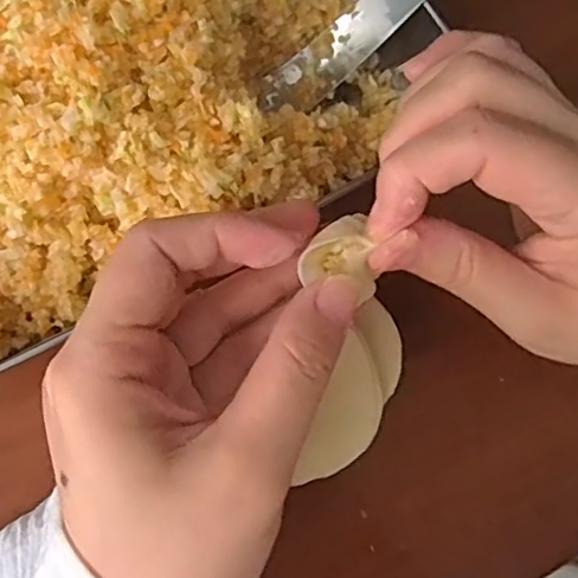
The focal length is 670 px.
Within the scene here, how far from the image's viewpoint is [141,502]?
0.17m

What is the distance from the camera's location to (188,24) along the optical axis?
23.6 cm

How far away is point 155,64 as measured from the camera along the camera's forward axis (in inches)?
9.38

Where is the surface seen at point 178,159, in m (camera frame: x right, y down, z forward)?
(-0.042, -0.049, 0.243)

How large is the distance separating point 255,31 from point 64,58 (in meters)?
0.10

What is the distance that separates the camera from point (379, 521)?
0.28 metres

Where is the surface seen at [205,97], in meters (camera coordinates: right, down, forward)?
(-0.032, -0.074, 0.245)

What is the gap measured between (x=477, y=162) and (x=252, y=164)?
9.3cm

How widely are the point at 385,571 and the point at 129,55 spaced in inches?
8.70

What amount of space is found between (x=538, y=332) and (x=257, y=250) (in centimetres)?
9.2

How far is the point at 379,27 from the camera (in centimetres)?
28.2

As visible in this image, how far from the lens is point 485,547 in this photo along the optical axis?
292 millimetres

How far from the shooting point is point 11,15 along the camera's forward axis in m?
0.23

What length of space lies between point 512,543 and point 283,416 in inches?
6.37

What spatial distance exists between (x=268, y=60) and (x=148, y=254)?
0.15 meters

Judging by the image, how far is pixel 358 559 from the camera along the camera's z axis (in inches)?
10.79

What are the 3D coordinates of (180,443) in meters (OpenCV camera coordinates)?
(-0.029, 0.040, 0.179)

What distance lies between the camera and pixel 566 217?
19.6 centimetres
